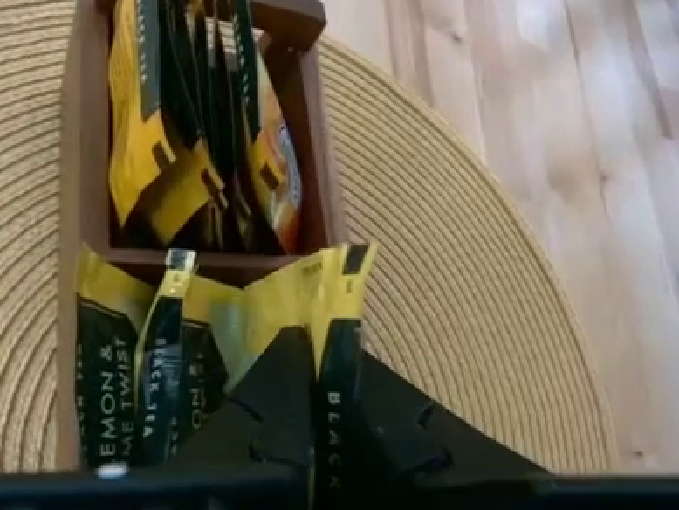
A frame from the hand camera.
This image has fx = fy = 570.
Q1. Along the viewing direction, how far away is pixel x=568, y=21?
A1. ~39.4 centimetres.

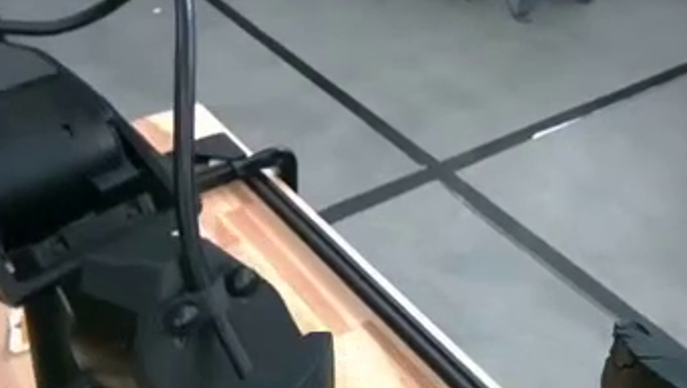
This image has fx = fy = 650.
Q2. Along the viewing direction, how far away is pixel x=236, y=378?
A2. ~22.5 centimetres.

